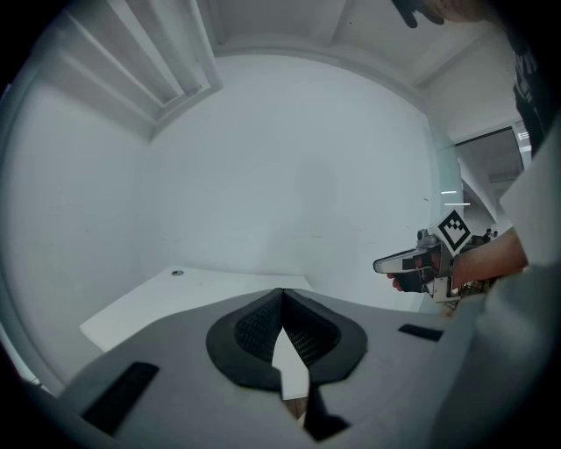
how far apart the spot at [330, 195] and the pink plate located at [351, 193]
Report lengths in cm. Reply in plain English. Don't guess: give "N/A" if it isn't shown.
N/A

